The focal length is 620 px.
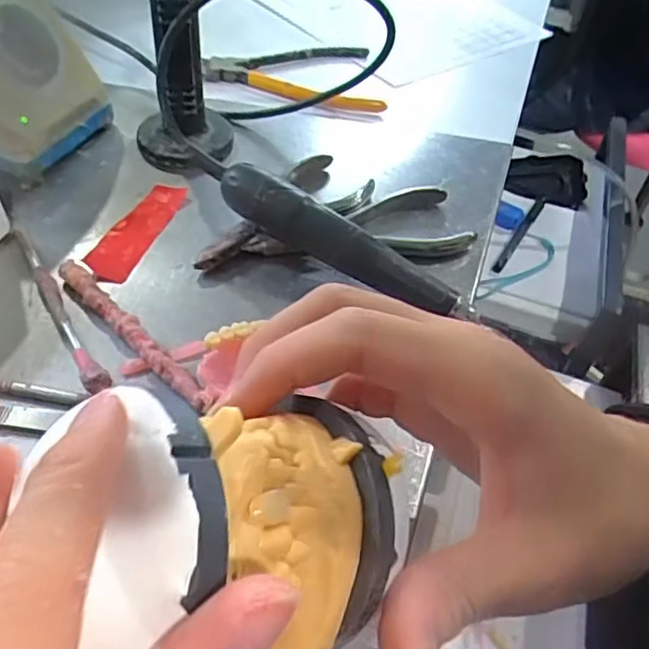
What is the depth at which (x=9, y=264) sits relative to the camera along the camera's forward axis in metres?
0.32

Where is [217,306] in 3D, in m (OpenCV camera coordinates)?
(-0.054, -0.009, 0.309)

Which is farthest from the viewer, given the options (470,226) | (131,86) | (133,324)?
(131,86)

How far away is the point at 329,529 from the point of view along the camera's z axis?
144mm

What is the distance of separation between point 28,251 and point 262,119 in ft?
0.60

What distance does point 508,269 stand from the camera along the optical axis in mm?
558

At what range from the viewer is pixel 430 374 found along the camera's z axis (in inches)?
6.38

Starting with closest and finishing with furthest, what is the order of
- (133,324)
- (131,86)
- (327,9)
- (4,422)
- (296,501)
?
(296,501)
(4,422)
(133,324)
(131,86)
(327,9)

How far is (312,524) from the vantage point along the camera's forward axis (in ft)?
0.47

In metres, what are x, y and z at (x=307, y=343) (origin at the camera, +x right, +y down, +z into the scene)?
(-0.004, 0.005, 0.159)

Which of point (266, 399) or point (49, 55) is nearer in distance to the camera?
point (266, 399)

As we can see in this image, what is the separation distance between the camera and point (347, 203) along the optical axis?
0.37 meters

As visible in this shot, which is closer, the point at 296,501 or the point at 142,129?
the point at 296,501

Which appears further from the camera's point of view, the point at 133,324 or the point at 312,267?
the point at 312,267

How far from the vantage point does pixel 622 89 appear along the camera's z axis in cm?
98.7

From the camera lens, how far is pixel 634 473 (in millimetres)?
182

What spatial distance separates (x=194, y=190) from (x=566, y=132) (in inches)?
38.25

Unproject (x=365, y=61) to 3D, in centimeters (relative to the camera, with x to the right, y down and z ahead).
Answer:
(3.5, -22.4, 52.9)

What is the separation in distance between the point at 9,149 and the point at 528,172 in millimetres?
497

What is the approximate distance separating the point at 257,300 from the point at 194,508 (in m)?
0.20

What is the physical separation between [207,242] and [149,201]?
0.05 m

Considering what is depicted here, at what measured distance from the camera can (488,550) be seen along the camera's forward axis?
16.2cm

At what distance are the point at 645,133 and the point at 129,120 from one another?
3.124 feet
